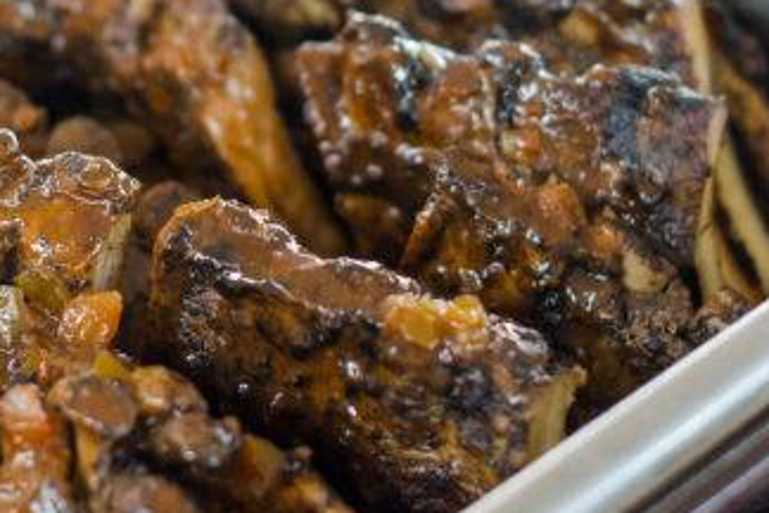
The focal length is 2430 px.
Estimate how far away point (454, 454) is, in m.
0.597
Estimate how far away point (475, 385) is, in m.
0.590
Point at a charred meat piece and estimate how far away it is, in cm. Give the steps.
Pixel: (511, 129)
Opposite edges: (302, 91), (710, 162)
Size in the image = √((710 - 302)² + (162 - 91)²) = 414 px
Real size ≈ 11.3 cm
Depth = focal length × real size / size in the image = 2430 × 11.3 / 414 = 66.3 cm
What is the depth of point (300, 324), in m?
0.604
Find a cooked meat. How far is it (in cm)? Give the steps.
Pixel: (354, 366)
Opposite edges: (155, 262), (539, 452)
Size in the image = √((539 - 155)² + (452 - 262)²) = 428 px
Real size ≈ 10.7 cm
Depth = focal length × real size / size in the image = 2430 × 10.7 / 428 = 60.8 cm
